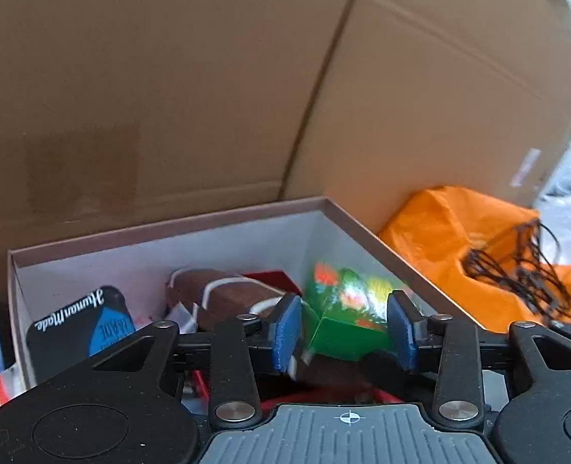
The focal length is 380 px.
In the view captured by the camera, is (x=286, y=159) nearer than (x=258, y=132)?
No

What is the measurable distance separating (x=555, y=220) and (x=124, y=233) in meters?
0.76

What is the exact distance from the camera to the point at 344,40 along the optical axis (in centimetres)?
24.6

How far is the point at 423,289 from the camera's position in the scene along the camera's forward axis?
0.893 ft

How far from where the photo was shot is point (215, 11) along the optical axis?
18.1 cm

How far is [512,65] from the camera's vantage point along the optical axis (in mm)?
395

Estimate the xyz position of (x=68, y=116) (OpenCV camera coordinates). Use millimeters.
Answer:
(-117, -57, 170)

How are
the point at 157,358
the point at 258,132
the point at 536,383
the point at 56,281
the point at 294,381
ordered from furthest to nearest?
the point at 258,132, the point at 56,281, the point at 294,381, the point at 157,358, the point at 536,383

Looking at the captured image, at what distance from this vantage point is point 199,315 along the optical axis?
8.81 inches

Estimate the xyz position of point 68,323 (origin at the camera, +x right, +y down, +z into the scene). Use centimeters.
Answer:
(-12.2, 5.1, 18.2)

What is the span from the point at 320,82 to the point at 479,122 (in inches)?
10.95

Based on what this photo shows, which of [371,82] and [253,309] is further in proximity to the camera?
[371,82]

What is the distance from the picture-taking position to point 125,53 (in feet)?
0.55

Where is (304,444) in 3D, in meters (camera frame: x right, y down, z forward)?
(0.002, 0.035, 0.056)

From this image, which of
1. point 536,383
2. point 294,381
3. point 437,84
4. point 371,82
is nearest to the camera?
point 536,383

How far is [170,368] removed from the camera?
3.31 inches

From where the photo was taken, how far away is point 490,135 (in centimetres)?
46.5

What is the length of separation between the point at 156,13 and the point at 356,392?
0.22 metres

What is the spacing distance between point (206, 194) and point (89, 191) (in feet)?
0.28

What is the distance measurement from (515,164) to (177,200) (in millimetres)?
619

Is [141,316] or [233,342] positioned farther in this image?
[141,316]

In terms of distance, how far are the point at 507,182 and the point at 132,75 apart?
26.96 inches

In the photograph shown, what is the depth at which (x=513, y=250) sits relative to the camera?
51.3 centimetres
